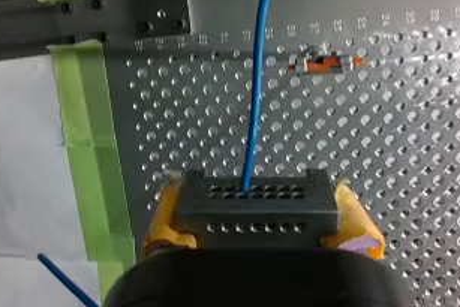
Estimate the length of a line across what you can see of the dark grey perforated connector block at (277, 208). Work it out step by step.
Actual span ≈ 4.1 cm
Edge pixels: (176, 208), (336, 208)
Span in pixels = 336 - 176 = 160 px
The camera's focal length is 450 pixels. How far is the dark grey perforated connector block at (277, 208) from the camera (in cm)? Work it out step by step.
Depth = focal length · actual span / span in pixels = 450 · 4.1 / 160 = 11.5 cm
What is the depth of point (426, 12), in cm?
38.1
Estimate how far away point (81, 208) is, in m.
0.451
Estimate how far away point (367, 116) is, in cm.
40.4
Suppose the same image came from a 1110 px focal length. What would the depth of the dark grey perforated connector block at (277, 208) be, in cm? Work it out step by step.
Depth = focal length · actual span / span in pixels = 1110 · 4.1 / 160 = 28.4 cm
